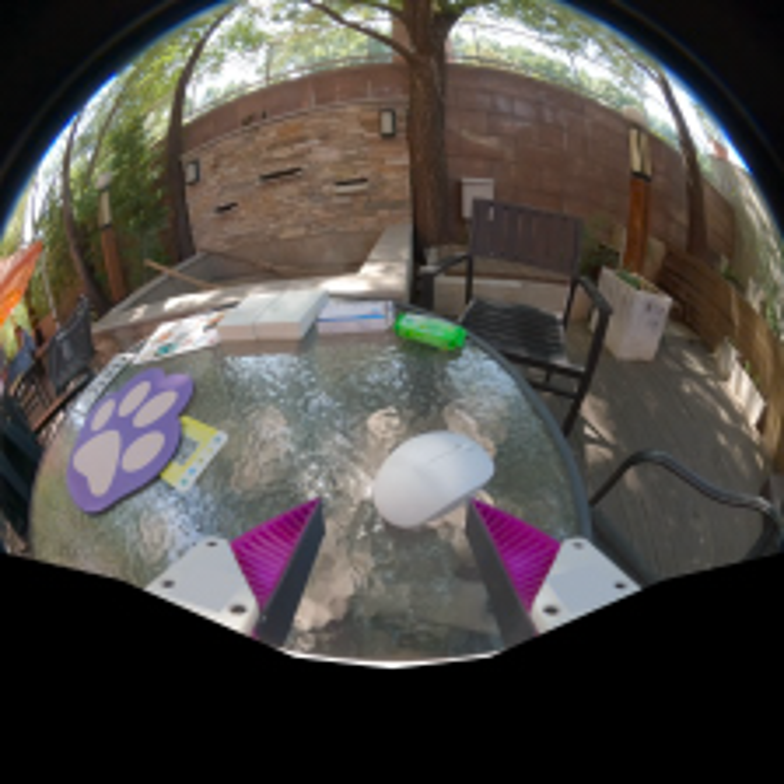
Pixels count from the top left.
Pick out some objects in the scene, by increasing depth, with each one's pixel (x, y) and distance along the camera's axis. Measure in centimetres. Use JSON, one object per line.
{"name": "white computer mouse", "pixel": [432, 474], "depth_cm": 19.8}
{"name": "yellow card", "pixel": [201, 442], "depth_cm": 26.8}
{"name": "green bottle", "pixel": [425, 330], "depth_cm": 37.9}
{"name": "blue and white book", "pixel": [337, 316], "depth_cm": 41.5}
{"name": "white box", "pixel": [278, 313], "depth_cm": 42.7}
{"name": "black metal chair", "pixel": [547, 239], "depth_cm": 101.0}
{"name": "white box", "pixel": [638, 316], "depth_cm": 143.3}
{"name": "white box", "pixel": [470, 187], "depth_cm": 240.9}

